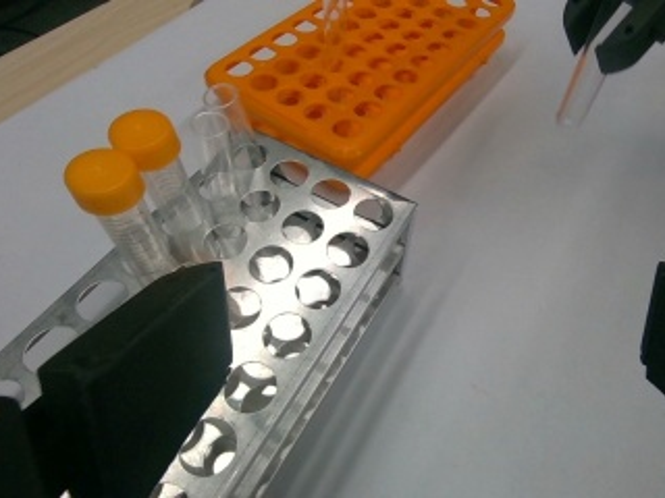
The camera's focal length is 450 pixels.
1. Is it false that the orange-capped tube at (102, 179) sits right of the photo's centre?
Yes
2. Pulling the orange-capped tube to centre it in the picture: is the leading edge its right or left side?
Right
